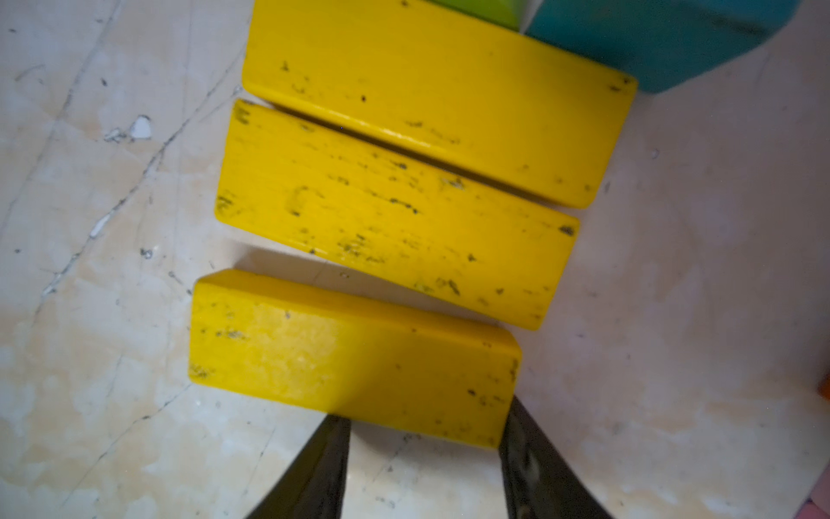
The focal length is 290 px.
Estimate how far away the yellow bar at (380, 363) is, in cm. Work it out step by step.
True span ≈ 9.0 cm
Opposite edges: (191, 322), (513, 392)
Apparent span = sqrt((513 - 191)^2 + (392 - 322)^2) = 330 px
Depth = focal length * true span / apparent span = 290 * 9.0 / 330 = 7.9 cm
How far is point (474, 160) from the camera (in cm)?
7.2
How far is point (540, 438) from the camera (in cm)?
7.9
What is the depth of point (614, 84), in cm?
6.7
